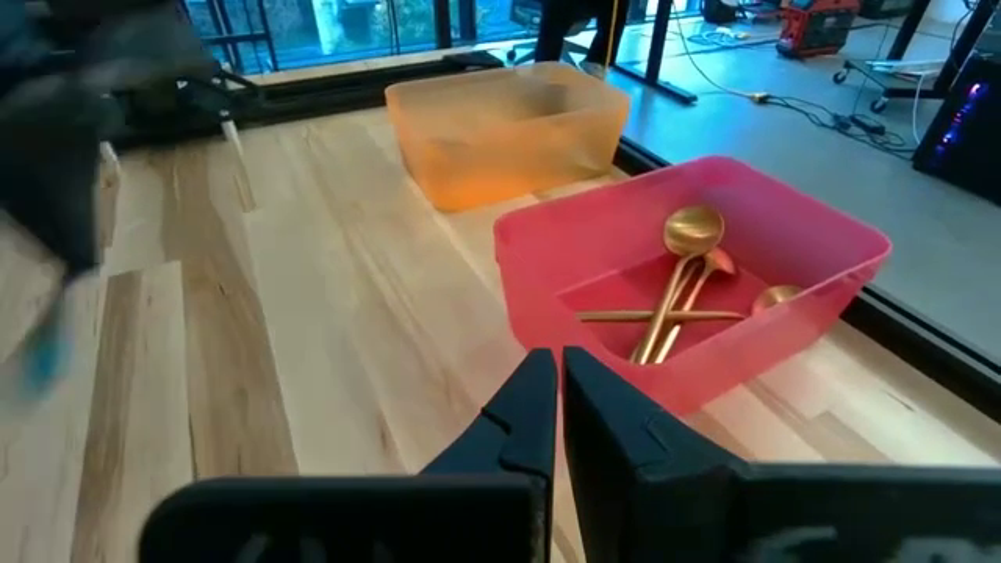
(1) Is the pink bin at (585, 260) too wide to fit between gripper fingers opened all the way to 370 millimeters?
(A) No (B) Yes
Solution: (A) No
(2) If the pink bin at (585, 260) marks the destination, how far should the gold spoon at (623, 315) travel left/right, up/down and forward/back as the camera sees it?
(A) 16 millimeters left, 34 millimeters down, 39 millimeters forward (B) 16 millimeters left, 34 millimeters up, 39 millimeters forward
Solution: (B) 16 millimeters left, 34 millimeters up, 39 millimeters forward
